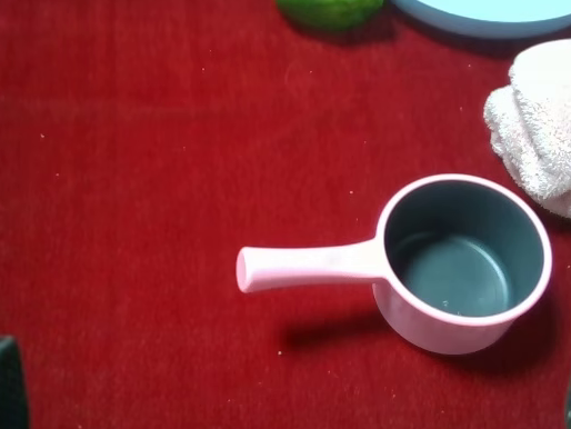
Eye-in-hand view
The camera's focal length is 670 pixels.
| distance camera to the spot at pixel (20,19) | 0.505m |
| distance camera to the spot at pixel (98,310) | 0.386m |
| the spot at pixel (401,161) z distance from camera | 0.442m |
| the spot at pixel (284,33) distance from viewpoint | 0.501m |
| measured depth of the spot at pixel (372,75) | 0.481m |
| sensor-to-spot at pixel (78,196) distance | 0.426m |
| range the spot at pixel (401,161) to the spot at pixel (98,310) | 0.211m |
